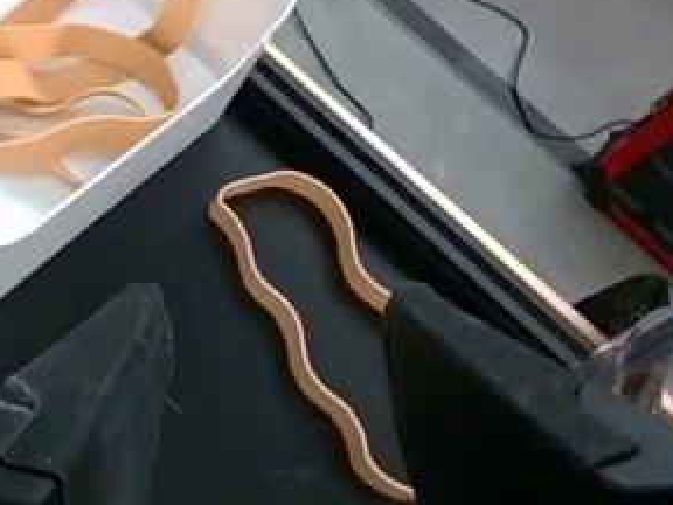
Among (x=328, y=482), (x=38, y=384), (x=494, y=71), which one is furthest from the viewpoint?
(x=494, y=71)

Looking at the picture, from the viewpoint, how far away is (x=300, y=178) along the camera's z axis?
348 mm

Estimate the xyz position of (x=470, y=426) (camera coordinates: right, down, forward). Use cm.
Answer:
(1.3, 1.8, 8.4)

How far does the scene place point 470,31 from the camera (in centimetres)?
176.4

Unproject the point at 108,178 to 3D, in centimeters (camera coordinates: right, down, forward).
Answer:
(-8.3, -2.7, 26.8)

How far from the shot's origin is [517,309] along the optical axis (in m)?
0.358

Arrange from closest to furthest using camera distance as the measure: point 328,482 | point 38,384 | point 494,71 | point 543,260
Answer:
point 38,384
point 328,482
point 543,260
point 494,71

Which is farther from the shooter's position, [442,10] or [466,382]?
[442,10]

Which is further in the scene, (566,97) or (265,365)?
(566,97)

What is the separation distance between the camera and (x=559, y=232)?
5.220 feet

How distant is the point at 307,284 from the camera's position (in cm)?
34.1

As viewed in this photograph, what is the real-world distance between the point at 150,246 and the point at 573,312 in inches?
8.15

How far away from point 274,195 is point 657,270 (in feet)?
4.737

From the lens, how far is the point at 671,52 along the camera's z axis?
2009 mm

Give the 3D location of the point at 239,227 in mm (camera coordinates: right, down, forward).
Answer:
(-42, -11, 322)

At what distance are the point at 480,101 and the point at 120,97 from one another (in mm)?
1436

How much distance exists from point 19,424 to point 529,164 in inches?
64.89

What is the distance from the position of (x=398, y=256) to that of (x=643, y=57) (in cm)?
181.1

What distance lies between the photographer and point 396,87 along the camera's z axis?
1599mm

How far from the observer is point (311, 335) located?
331 millimetres

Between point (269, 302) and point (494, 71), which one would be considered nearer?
point (269, 302)

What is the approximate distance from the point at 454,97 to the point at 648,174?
40.0cm

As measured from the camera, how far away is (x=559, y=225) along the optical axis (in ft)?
5.241
